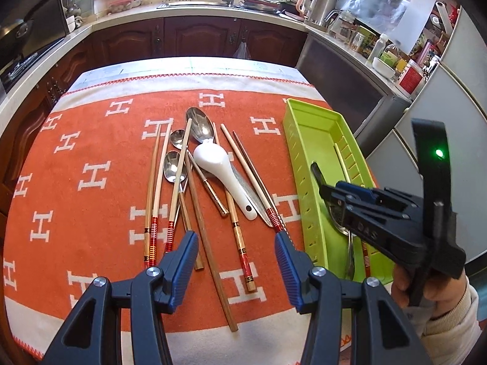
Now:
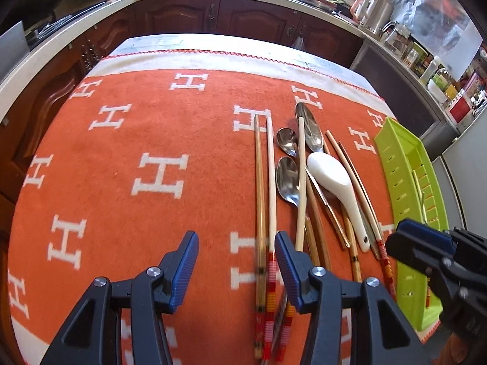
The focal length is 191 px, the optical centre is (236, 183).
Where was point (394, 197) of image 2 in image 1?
[295, 170]
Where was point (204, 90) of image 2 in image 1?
[128, 112]
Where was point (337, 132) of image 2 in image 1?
[236, 123]
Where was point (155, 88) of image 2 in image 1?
[96, 116]
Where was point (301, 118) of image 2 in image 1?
[190, 119]
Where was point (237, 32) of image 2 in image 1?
[183, 48]
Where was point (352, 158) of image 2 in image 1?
[246, 143]
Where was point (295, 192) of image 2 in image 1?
[176, 175]
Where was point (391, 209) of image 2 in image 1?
[293, 181]
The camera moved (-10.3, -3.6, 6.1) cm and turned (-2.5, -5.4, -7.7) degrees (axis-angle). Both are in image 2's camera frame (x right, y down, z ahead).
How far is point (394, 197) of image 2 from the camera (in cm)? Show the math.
In image 1: (295, 170)
Lens distortion: too large to triangulate
Estimated depth ≈ 19.0 cm
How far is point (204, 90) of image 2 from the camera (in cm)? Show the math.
In image 1: (128, 112)
Lens distortion: too large to triangulate
Estimated depth ≈ 22.7 cm
